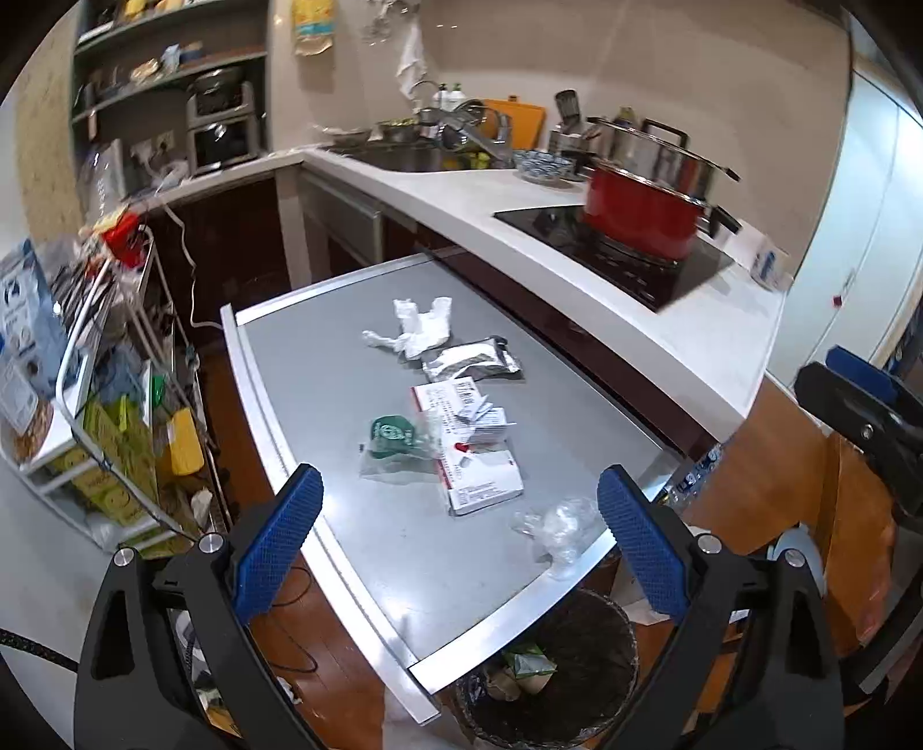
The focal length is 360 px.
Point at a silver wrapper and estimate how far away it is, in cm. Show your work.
Location: (485, 357)
Opposite edges: (423, 368), (510, 354)
Size in pixels = sqrt((510 - 423)^2 + (368 - 354)^2) = 88 px
True size: about 10.9 cm
Distance = focal length * true size / size in pixels = 360 * 10.9 / 88 = 44.6 cm
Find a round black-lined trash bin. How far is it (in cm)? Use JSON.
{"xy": [584, 634], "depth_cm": 46.0}
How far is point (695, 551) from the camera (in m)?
0.061
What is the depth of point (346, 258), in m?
1.375
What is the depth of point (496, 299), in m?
0.541
